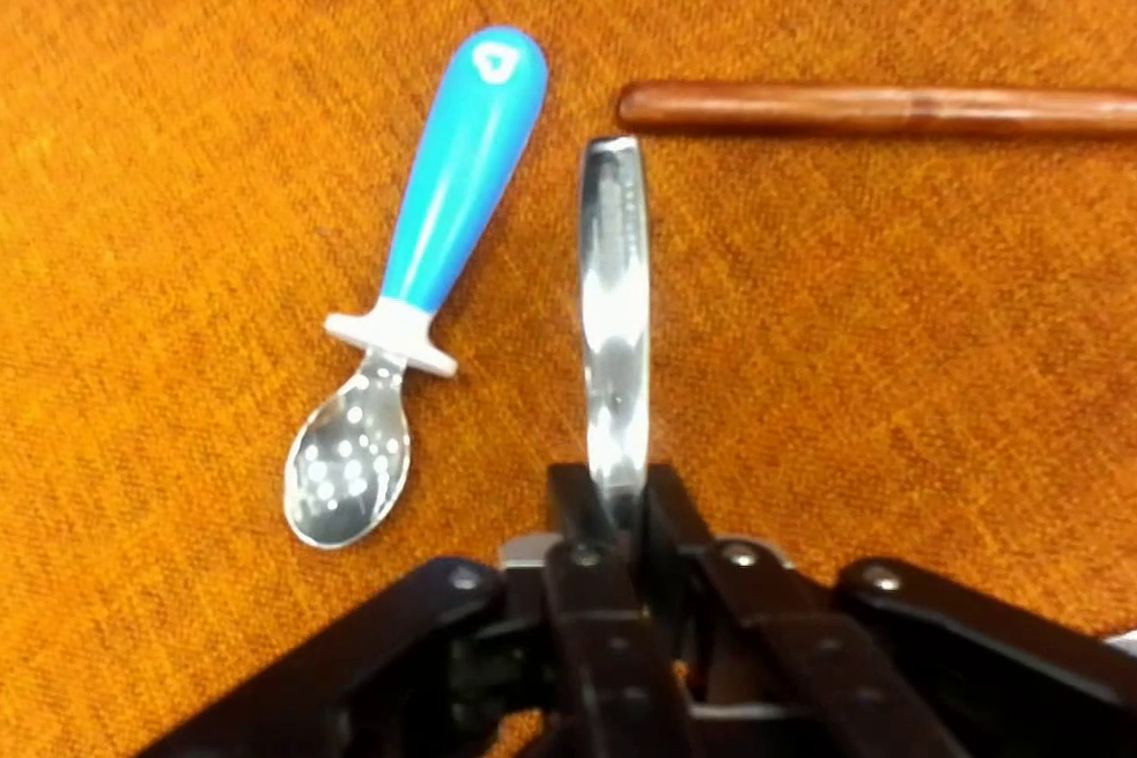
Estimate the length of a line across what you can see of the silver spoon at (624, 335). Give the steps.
Real size ~ 1.2 cm
Opposite edges: (583, 335), (649, 335)
Apparent size = 649 - 583 = 66 px
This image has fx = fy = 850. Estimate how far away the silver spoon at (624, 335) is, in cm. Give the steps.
Distance = focal length * real size / apparent size = 850 * 1.2 / 66 = 15.5 cm
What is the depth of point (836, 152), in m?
0.193
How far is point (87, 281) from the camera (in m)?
0.219
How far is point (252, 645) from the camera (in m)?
0.201
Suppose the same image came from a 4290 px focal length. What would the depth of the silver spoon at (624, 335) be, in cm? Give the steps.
Distance = focal length * real size / apparent size = 4290 * 1.2 / 66 = 78.0 cm
